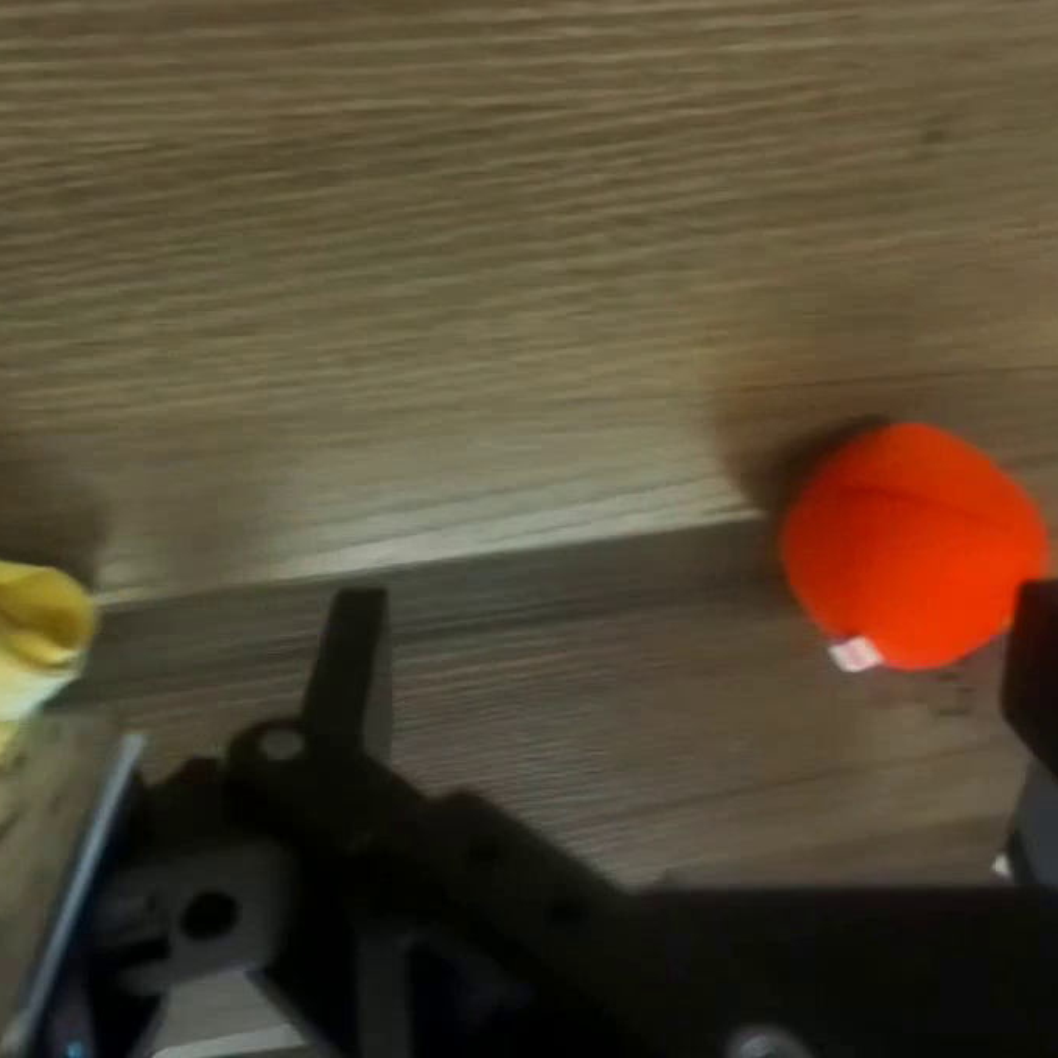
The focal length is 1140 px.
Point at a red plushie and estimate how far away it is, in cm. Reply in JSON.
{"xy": [914, 539], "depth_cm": 23.4}
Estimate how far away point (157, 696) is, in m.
0.266
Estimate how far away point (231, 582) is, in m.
0.252
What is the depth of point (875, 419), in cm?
25.8
